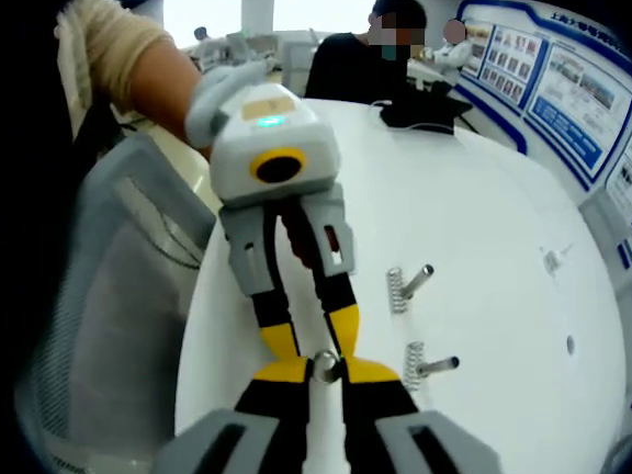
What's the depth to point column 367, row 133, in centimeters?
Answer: ~46.9 cm
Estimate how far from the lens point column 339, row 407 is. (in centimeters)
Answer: ~16.9 cm
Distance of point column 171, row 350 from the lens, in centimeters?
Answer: ~21.4 cm
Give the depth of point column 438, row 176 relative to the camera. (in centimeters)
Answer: ~39.3 cm
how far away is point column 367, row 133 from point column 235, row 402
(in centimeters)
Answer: ~52.5 cm
